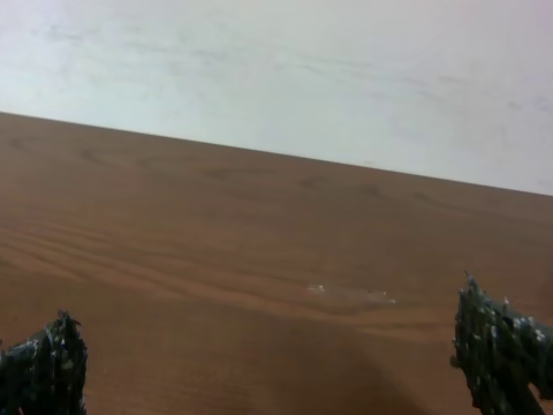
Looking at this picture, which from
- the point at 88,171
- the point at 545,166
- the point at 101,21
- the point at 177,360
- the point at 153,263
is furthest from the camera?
the point at 545,166

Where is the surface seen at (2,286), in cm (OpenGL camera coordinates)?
(-23.5, -6.8, -30.7)

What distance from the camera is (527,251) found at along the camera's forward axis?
1.531 feet

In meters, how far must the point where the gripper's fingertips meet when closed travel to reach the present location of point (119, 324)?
0.237

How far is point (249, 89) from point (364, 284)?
348 mm

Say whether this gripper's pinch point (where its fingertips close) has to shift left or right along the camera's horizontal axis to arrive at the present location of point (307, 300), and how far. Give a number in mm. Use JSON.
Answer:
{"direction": "right", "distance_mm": 33}

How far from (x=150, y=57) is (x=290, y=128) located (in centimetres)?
24.2

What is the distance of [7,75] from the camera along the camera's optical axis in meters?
0.591

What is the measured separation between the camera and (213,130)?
23.94 inches

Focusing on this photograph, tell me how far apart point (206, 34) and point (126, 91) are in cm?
16.4

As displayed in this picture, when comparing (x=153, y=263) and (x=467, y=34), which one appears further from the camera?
(x=467, y=34)

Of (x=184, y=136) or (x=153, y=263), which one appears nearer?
(x=153, y=263)

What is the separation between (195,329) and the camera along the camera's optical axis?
0.979 feet

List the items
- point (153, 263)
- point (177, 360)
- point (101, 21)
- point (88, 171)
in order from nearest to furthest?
1. point (177, 360)
2. point (153, 263)
3. point (88, 171)
4. point (101, 21)

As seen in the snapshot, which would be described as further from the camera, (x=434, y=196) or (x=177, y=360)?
(x=434, y=196)

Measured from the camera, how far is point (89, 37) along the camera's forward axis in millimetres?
553

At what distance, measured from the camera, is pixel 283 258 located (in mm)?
391

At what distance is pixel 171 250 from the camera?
0.377 m

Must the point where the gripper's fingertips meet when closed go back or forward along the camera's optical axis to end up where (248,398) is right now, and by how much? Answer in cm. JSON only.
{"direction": "forward", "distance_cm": 16.1}

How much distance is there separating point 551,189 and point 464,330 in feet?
2.163

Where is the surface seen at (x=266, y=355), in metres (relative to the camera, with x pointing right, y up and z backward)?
(-0.008, -0.114, -0.287)

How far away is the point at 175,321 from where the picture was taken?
30.2 centimetres

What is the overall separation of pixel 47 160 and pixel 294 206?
0.347 meters

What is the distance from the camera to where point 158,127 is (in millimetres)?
614

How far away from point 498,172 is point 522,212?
0.271ft

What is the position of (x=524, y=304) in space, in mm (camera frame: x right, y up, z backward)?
(246, -97, -381)

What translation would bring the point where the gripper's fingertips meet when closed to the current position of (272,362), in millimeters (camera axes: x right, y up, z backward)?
(2, -83, -188)
